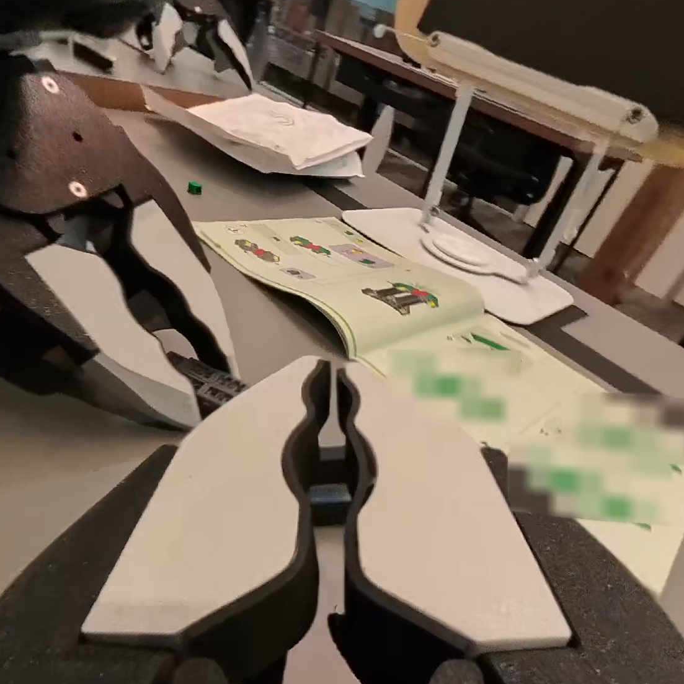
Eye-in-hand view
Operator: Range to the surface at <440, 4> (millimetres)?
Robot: Looks like 497 mm.
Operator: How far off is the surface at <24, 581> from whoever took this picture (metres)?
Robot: 0.065 m, roughly.
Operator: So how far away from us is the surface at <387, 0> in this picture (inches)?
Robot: Its depth is about 184.5 in.
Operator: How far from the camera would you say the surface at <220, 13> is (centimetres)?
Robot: I'd estimate 77.4 cm.
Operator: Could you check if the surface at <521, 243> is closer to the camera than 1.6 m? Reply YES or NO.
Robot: NO.
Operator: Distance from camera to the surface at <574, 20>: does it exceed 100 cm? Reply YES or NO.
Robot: NO.
